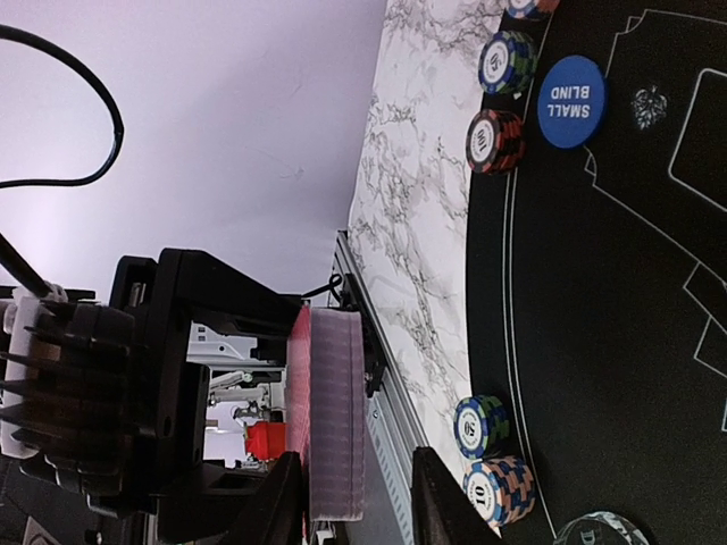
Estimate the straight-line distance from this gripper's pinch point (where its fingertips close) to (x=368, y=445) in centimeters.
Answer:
42.1

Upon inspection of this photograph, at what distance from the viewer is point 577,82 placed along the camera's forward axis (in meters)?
0.153

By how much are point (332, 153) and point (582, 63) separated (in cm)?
49.5

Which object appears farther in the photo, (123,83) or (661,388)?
(123,83)

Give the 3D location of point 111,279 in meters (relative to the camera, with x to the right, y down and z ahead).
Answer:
(-0.476, 0.021, 0.669)

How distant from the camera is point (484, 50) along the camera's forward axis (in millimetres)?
209

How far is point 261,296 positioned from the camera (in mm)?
140

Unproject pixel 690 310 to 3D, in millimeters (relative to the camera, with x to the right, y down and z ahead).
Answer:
(121, 15, 104)

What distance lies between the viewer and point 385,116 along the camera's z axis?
18.06 inches

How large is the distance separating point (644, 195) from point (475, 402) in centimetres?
14.9

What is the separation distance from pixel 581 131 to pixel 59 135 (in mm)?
691

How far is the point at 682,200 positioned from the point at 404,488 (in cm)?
35.6

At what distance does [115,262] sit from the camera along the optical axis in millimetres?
649

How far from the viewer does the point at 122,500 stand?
10.5 cm

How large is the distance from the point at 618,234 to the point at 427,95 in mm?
251

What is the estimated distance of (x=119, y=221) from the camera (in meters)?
0.603

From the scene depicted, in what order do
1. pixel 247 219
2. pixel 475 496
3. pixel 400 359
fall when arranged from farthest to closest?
pixel 247 219, pixel 400 359, pixel 475 496

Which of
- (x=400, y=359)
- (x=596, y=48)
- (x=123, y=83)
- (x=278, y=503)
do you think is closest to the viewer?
(x=278, y=503)

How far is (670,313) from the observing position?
11.3 centimetres

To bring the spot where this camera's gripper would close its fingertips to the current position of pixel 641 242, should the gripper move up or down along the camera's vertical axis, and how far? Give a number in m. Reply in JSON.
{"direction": "up", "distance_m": 0.063}

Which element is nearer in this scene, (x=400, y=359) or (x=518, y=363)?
(x=518, y=363)

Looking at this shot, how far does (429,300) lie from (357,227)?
0.268m

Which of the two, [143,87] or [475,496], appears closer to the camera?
[475,496]

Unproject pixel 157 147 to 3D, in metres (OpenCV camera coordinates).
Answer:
(-0.311, -0.193, 0.546)

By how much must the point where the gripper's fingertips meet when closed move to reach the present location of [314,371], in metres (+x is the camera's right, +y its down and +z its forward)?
(-0.011, -0.026, 0.001)

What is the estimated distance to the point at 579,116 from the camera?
0.155 metres

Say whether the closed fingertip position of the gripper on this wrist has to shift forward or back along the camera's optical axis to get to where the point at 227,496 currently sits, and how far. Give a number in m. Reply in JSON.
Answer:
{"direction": "forward", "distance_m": 0.020}
